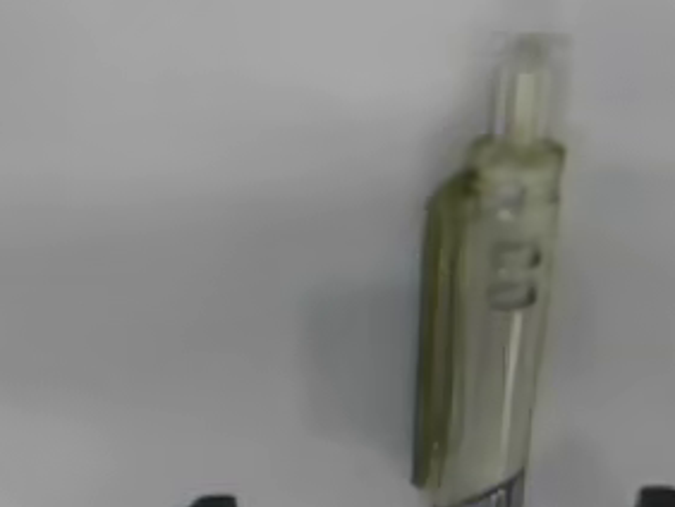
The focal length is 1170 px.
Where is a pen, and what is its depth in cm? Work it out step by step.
Pixel: (482, 472)
Endpoints: (413, 460), (525, 471)
Size in pixels = √((525 - 413)² + (471 - 460)²) = 113 px
Physical size ≈ 1.4 cm
Distance from the camera = focal length · physical size / size in pixels = 1170 · 1.4 / 113 = 14.5 cm
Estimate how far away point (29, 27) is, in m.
0.142
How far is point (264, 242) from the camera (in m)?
0.147
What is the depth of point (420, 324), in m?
0.145
